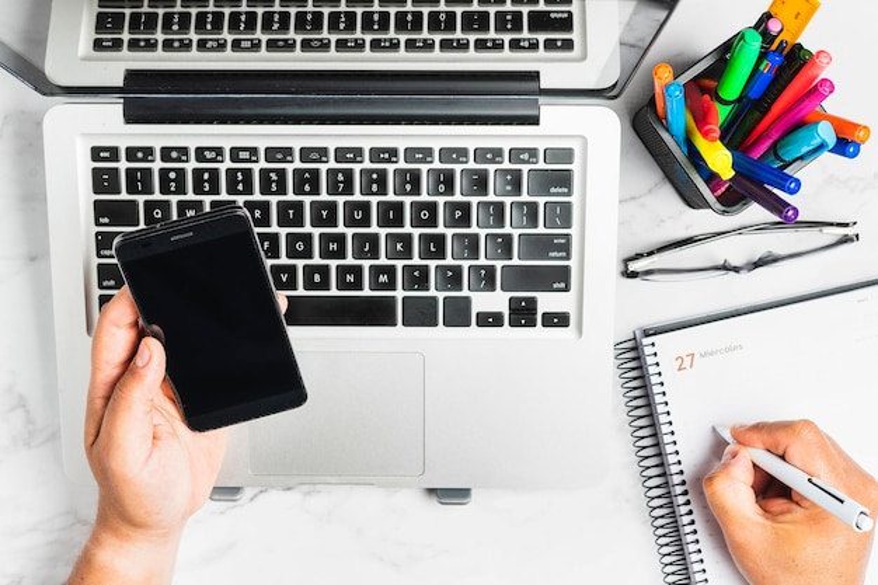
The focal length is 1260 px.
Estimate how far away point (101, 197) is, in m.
0.726
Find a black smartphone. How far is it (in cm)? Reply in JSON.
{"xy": [212, 316], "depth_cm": 69.4}
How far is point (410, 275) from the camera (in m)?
0.732
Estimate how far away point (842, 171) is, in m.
0.783
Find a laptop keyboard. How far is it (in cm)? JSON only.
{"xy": [369, 222], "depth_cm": 72.9}
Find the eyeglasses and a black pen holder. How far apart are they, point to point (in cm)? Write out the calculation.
Eyeglasses: at (730, 267), depth ≈ 77.6 cm
Black pen holder: at (676, 156), depth ≈ 71.9 cm
Difference in the image plane ≈ 7.6 cm
Depth difference = 77.6 − 71.9 = 5.7 cm
Total distance = √(difference in the image plane² + depth difference²) = √(7.6² + 5.7²) = 9.5 cm
